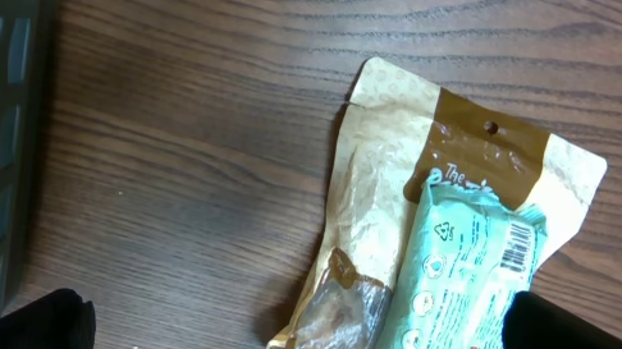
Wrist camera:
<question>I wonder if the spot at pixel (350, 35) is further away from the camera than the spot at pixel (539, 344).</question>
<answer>yes</answer>
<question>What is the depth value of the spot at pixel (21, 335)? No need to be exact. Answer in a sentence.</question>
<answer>It's 7 centimetres away.</answer>
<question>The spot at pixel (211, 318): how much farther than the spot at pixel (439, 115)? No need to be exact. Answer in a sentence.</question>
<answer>I'd say 3 centimetres.</answer>
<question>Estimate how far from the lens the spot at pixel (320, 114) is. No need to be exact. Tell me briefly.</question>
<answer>Close to 23 centimetres.</answer>
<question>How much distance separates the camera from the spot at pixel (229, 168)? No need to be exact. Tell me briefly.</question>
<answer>Looks like 23 centimetres.</answer>
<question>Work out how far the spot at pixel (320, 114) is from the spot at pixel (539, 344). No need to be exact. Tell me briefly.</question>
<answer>Close to 16 centimetres.</answer>
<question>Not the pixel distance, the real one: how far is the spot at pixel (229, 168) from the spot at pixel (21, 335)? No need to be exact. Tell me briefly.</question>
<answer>Approximately 16 centimetres.</answer>
